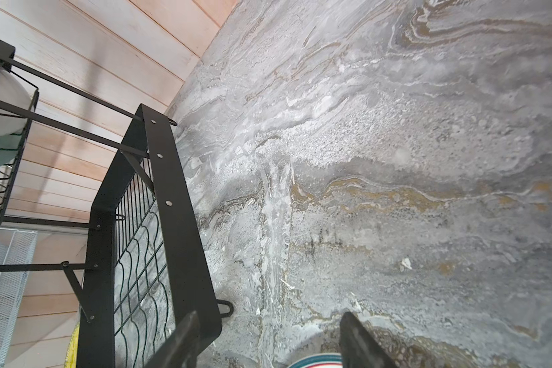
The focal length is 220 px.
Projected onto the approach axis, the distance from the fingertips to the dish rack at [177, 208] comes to 18.9 cm.
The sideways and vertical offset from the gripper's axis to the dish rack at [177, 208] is 11.2 cm left and 5.3 cm down.
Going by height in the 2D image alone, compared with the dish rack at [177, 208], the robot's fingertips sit lower.
